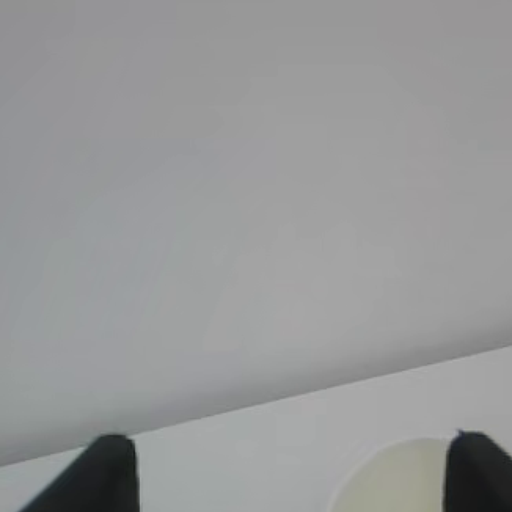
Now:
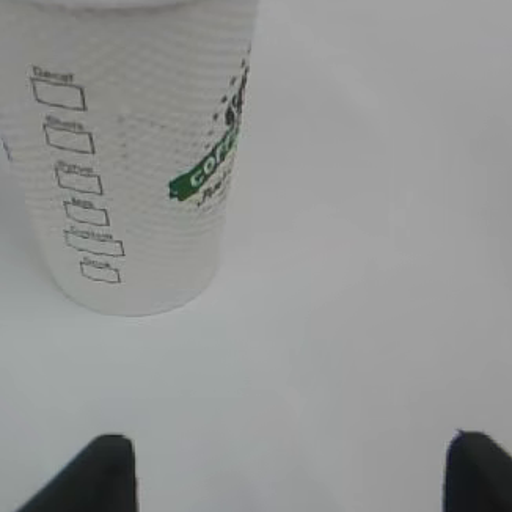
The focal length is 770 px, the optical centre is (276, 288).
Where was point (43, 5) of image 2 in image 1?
out of view
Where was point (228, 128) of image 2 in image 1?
out of view
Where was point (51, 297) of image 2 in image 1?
out of view
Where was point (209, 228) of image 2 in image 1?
out of view
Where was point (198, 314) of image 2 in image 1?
out of view
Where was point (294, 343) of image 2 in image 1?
out of view
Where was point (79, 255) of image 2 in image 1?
out of view
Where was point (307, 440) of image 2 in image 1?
out of view
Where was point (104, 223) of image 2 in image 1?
out of view
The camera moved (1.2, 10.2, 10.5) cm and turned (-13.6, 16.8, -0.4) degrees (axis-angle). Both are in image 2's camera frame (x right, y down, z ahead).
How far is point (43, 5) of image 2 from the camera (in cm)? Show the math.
Same point in image 1: out of view, so can't triangulate
Depth by eye ≈ 14.8 cm
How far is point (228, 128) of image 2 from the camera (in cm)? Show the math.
Same point in image 1: out of view, so can't triangulate
Depth by eye ≈ 20.2 cm
